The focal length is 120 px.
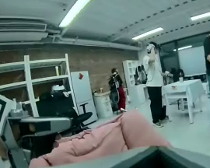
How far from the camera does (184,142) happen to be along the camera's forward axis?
131.9 centimetres

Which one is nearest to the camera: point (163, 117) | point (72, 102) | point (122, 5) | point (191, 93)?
point (191, 93)

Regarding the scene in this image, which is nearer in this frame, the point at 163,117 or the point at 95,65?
the point at 163,117

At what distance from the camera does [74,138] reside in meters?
0.56

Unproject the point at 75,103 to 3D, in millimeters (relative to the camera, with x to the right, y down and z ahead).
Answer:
(-786, 501, 3266)

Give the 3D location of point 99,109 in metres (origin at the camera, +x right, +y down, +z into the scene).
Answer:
(-0.205, 0.799, 3.927)

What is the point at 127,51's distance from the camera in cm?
531.3

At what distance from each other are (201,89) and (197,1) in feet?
7.82

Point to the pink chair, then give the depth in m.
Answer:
(100, 138), 0.545 m

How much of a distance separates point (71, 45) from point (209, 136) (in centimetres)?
436.3

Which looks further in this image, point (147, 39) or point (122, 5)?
point (147, 39)

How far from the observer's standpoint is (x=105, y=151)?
20.23 inches

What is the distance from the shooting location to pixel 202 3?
1.95 meters

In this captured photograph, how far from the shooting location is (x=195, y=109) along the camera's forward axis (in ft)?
7.15

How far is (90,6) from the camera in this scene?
8.843 ft

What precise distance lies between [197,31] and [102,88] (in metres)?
4.26

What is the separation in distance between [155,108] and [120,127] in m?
1.81

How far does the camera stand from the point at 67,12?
2283 mm
